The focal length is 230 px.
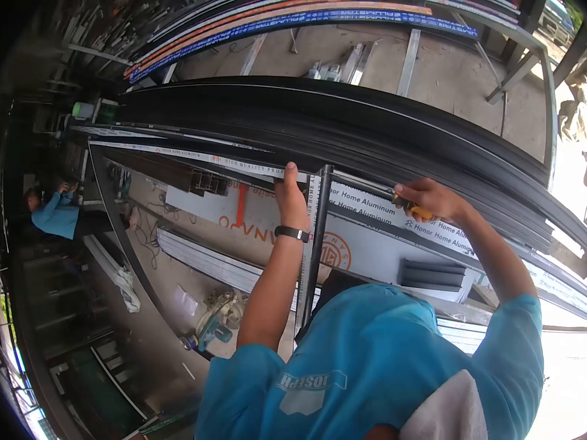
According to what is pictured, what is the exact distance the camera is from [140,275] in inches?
56.37

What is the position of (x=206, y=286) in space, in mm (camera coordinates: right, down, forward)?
(-786, 587, 1852)

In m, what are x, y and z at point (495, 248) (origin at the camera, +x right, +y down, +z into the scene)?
(0.323, 0.043, 0.251)

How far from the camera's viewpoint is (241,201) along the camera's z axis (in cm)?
74.4

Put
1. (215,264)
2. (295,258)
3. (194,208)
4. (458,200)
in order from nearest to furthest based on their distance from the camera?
(458,200)
(295,258)
(194,208)
(215,264)

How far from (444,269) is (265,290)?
1.567ft

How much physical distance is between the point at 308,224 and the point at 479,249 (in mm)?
339

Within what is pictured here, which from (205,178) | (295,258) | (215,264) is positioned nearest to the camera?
(295,258)

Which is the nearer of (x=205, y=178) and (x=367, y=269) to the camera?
(x=367, y=269)

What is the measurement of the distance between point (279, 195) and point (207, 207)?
0.470 meters

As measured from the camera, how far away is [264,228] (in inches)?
29.45

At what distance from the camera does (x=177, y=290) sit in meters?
1.933

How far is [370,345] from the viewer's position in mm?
272

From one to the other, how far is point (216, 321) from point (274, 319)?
4.079ft

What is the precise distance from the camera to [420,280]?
54.5 cm

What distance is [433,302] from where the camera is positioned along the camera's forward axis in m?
0.539

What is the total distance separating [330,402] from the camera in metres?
0.180

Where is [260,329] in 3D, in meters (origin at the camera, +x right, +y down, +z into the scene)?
(-0.060, 0.190, 0.358)

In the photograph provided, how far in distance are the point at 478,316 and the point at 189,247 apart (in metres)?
1.961

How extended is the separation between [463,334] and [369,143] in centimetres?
133.3

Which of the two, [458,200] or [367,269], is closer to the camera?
[458,200]

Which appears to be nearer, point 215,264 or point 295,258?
point 295,258

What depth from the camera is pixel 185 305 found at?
6.256ft
